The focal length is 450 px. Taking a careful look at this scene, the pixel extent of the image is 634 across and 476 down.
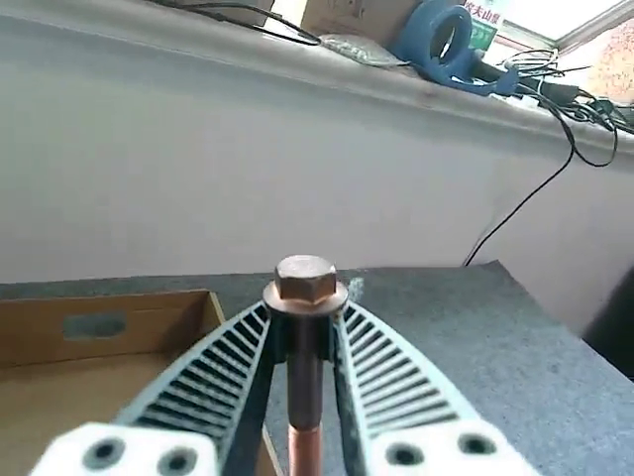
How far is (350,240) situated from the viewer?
56.3cm

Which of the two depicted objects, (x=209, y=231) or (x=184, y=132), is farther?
(x=209, y=231)

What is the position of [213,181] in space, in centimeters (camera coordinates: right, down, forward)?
(-10.1, -5.4, 43.8)

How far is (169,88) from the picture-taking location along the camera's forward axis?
14.68 inches

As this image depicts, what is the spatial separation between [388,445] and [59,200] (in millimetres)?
398

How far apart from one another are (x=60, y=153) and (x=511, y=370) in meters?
0.513

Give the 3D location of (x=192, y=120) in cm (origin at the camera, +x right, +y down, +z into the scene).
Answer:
(-11.0, -10.3, 39.6)

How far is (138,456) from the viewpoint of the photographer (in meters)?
0.071

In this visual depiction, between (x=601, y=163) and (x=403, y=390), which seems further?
(x=601, y=163)

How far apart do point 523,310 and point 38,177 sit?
62.1cm

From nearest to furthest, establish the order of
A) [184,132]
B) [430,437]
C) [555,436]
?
[430,437] < [184,132] < [555,436]

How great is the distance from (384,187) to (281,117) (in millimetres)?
169

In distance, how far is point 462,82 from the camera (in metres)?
0.473

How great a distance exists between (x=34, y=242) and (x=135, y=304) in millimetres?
128

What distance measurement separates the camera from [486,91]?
0.493 m

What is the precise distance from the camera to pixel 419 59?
0.449 meters

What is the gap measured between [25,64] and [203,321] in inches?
9.17

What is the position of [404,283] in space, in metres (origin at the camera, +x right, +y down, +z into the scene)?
(0.121, 0.063, 0.614)

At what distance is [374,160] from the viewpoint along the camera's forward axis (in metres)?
0.508

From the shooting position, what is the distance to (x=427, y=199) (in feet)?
1.910

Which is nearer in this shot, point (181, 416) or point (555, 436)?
point (181, 416)

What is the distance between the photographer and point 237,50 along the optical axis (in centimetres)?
35.7

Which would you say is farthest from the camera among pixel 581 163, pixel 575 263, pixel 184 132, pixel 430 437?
pixel 575 263
